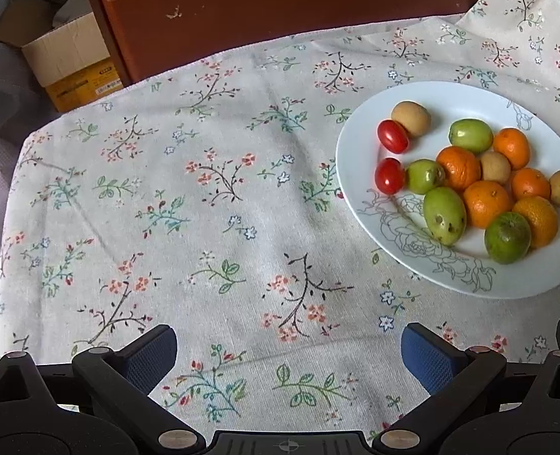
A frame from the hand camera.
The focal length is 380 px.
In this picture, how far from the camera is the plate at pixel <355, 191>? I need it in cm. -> Approx. 24.5 cm
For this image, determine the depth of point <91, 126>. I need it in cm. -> Approx. 33.7 cm
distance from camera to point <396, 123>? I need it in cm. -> Approx. 26.4 cm
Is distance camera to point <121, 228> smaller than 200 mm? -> No
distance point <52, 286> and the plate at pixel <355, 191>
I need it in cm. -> Approx. 22.9 cm
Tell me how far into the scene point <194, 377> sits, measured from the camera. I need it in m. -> Approx. 0.198 m
